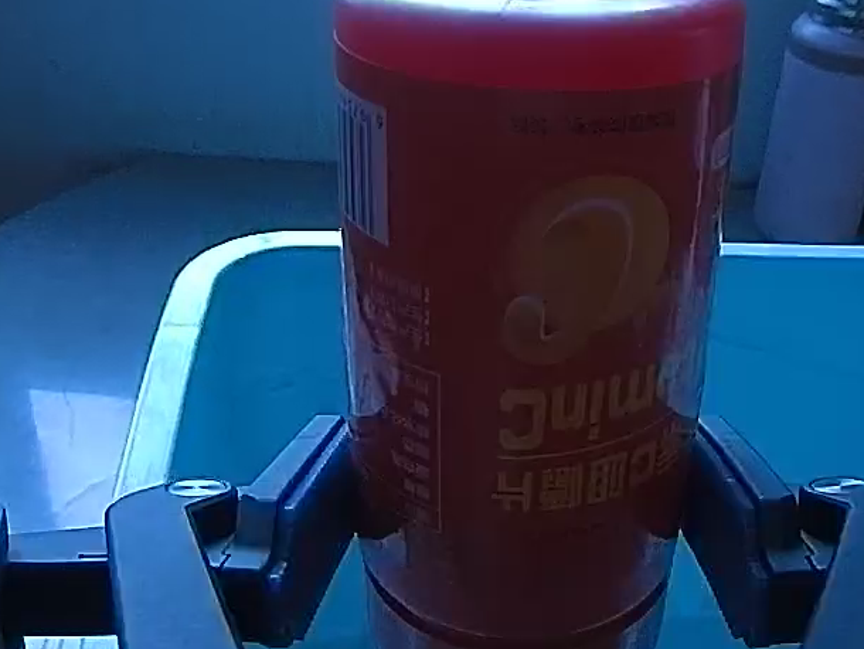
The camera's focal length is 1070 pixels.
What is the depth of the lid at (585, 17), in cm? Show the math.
True span ≈ 4.0 cm
Opposite edges: (336, 7), (744, 24)
Span in the image = √((744 − 336)² + (24 − 7)²) = 408 px
Distance = focal length × true span / span in the image = 1070 × 4.0 / 408 = 10.5 cm
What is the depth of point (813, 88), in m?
0.706
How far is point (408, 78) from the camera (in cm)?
9.8
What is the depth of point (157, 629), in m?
0.075
